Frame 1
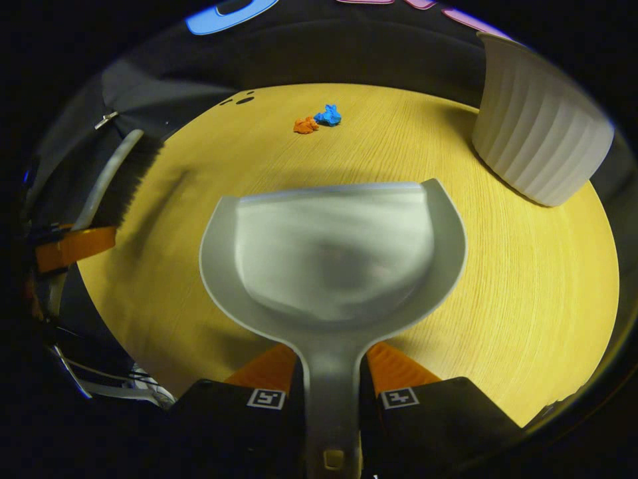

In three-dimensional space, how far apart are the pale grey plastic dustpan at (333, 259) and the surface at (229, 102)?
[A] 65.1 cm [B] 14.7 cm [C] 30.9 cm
A
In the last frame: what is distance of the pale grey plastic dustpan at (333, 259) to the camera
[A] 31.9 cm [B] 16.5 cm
B
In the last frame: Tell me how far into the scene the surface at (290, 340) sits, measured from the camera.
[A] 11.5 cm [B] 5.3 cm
A
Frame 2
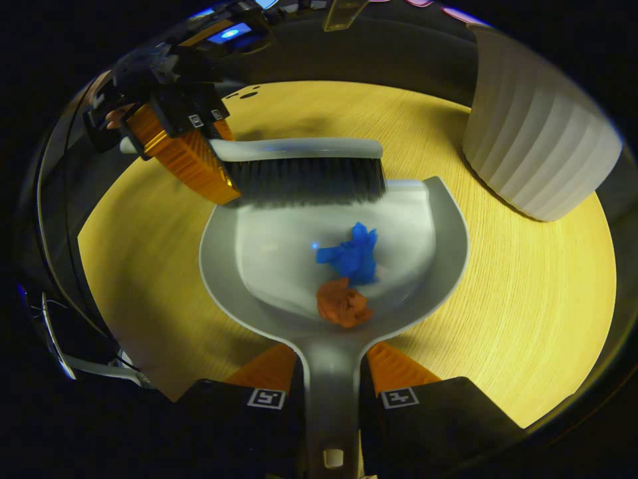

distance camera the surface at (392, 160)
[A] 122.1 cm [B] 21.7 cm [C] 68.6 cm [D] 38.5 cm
B
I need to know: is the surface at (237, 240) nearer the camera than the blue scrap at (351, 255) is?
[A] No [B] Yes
A
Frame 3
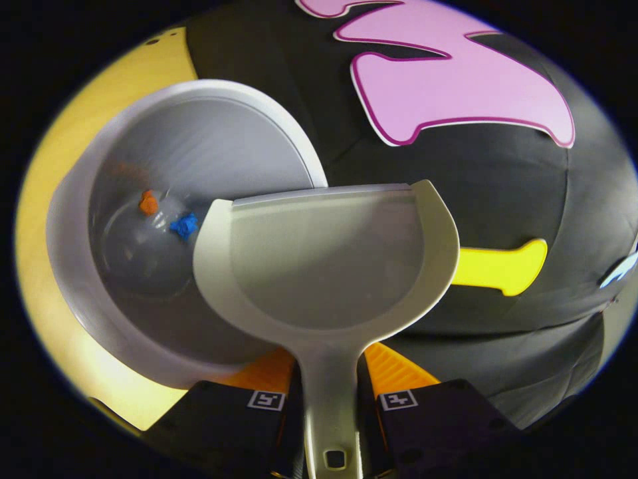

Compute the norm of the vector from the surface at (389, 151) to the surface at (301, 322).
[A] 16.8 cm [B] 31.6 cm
B
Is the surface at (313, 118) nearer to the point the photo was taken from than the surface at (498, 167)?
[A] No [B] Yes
A
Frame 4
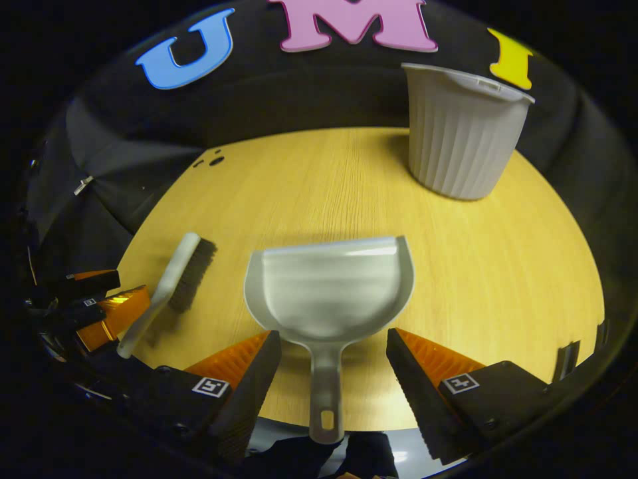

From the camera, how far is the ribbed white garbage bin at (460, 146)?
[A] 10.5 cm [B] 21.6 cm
B
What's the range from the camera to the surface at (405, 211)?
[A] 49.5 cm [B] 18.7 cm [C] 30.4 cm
C
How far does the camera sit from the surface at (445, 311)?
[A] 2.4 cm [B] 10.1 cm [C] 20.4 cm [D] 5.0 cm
C
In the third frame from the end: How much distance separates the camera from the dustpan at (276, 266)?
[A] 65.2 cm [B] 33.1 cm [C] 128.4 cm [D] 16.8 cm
D
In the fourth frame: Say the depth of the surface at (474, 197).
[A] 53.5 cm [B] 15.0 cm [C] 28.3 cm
C
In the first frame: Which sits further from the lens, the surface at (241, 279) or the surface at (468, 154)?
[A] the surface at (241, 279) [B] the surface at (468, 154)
B
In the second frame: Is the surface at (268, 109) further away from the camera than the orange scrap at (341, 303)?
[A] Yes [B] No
A
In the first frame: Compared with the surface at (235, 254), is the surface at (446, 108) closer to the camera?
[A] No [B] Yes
A
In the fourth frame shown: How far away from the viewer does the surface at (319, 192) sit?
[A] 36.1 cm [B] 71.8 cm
A
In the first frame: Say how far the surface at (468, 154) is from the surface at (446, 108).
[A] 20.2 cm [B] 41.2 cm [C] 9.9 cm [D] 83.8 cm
A
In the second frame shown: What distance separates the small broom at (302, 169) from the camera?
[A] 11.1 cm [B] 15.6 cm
B
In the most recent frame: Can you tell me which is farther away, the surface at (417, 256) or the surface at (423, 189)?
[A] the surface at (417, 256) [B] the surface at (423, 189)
B
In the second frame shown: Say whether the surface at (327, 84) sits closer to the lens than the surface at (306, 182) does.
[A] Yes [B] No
B
